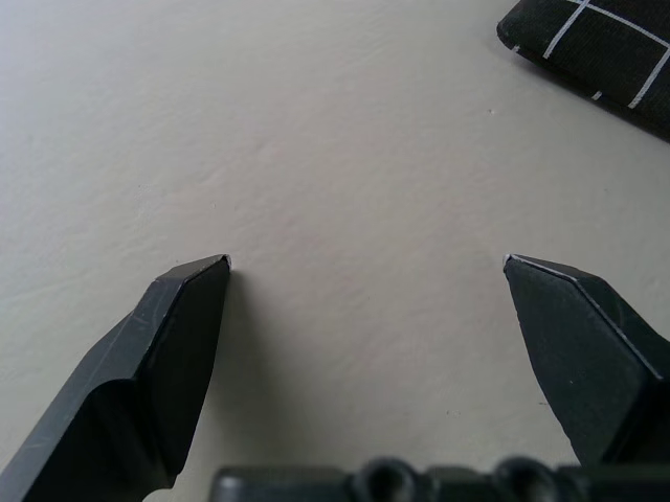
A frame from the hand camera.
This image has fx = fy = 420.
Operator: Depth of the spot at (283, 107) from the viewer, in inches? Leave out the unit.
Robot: 5.5
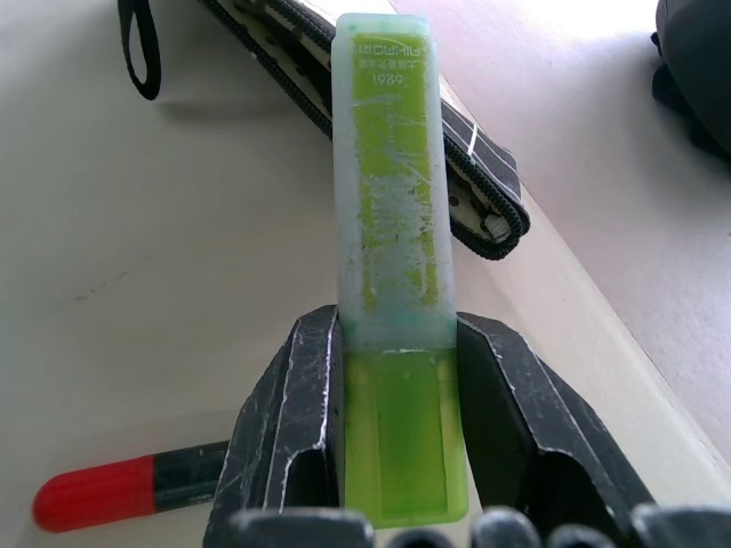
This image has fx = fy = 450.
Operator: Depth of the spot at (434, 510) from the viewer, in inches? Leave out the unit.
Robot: 3.4
